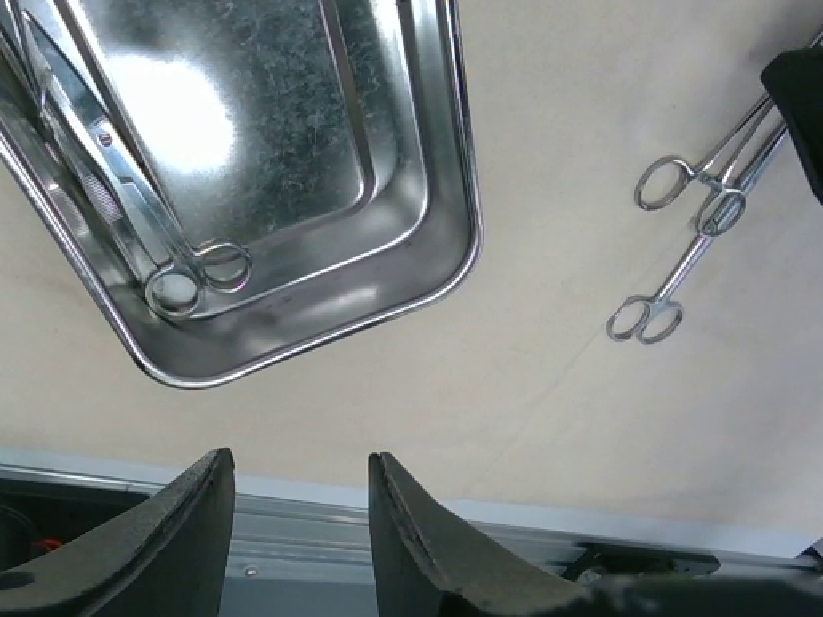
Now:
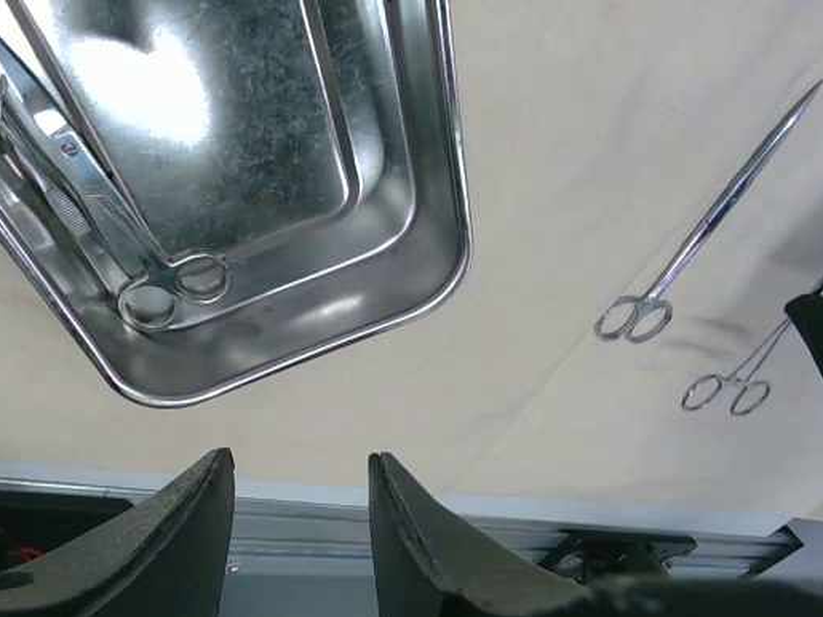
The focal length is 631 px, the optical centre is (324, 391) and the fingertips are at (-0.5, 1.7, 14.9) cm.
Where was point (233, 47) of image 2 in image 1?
[257, 44]
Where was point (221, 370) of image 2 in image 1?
[241, 355]
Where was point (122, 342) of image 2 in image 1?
[148, 327]
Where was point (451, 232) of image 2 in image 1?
[462, 222]
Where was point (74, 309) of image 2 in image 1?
[106, 289]
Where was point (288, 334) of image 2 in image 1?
[305, 322]
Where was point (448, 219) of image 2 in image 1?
[459, 210]
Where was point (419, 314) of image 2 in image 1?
[431, 301]
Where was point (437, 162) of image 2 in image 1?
[448, 156]
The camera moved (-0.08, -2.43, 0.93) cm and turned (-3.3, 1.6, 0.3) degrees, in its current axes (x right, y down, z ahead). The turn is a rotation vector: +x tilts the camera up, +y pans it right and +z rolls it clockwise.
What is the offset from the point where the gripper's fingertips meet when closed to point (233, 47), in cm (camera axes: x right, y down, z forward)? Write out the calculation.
Same point in image 1: (257, 44)
Lens distortion: small
Corrected for the turn = (257, 44) rotated by (3.3, -1.6, -0.3) degrees = (235, -6)
Disparity in y = -6 - 47 = -53 px
Pixels from centre = -6 - 391 = -397 px
Depth = (focal length * move down - pixels from centre * move ahead) / disparity = (631 * (-2.43) - (-397) * 0.93) / (-53) = (-1533.33 - (-369.21)) / (-53) = -1164.12 / (-53) = 22.0 cm
Right of the camera ~ -3.2 cm
Down from the camera ~ -12.2 cm
Offset = (right, down, depth) - fingertips = (-3.2, -12.2, 22.0) - (-0.5, 1.7, 14.9) = (-2.7, -13.9, 7.1) cm
Between the fingers? no
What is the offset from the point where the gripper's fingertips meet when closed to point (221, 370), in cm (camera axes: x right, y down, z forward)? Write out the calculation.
Same point in image 1: (241, 355)
Lens distortion: small
Corrected for the turn = (241, 355) rotated by (3.3, -1.6, -0.3) degrees = (222, 319)
Disparity in y = 319 - 370 = -51 px
Pixels from centre = 319 - 391 = -72 px
Depth = (focal length * move down - pixels from centre * move ahead) / disparity = (631 * (-2.43) - (-72) * 0.93) / (-51) = (-1533.33 - (-66.96)) / (-51) = -1466.37 / (-51) = 28.8 cm
Right of the camera = (x - centre x) * depth / focal length = (221 - 324) * 28.8 / 631 = -4.7 cm
Down from the camera = (y - centre y) * depth / focal length = (370 - 391) * 28.8 / 631 = -1.0 cm
Offset = (right, down, depth) - fingertips = (-4.7, -1.0, 28.8) - (-0.5, 1.7, 14.9) = (-4.2, -2.7, 13.9) cm
Between the fingers? no
